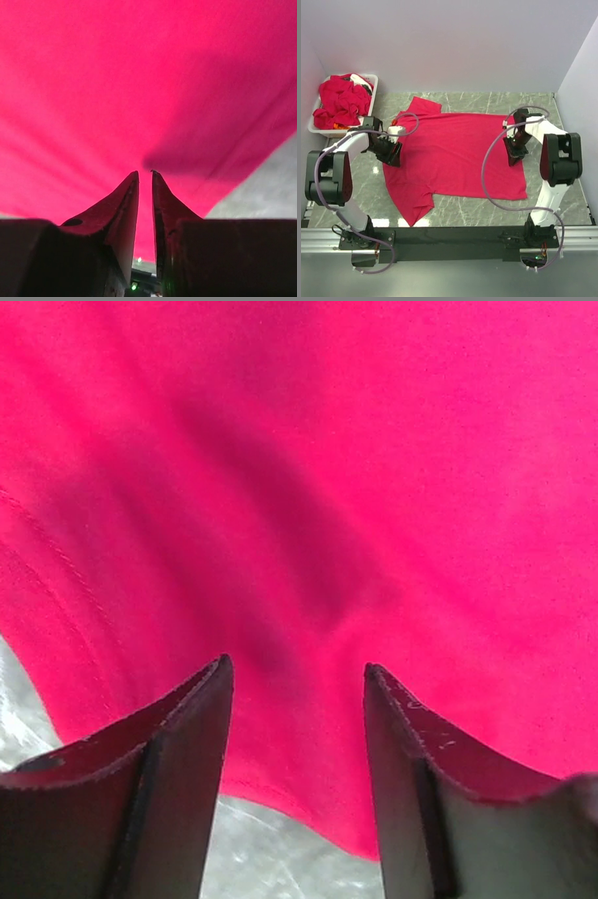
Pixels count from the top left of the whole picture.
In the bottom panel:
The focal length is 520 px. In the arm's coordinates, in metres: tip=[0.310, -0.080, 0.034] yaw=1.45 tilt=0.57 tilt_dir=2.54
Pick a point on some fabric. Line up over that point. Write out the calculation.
Fabric: at (425, 490)
Spot straight below the gripper: (279, 638)
Offset right in the picture ~ 0.049 m
Offset up in the picture ~ 0.047 m
Picture right, in the arm's axes = (cos(yaw), sin(yaw)) = (cos(1.45), sin(1.45)) = (0.121, 0.993)
Picture up, in the arm's axes = (-sin(yaw), cos(yaw)) = (-0.993, 0.121)
Move = offset right * picture right + offset up * picture up = 0.049 * (0.121, 0.993) + 0.047 * (-0.993, 0.121) = (-0.041, 0.054) m
Goal = tip + move = (0.310, -0.080) + (-0.041, 0.054) = (0.269, -0.026) m
Distance to move = sqrt((-0.041)**2 + 0.054**2) = 0.068 m
Lined up already (within 0.02 m)? 0.068 >= 0.02, so no
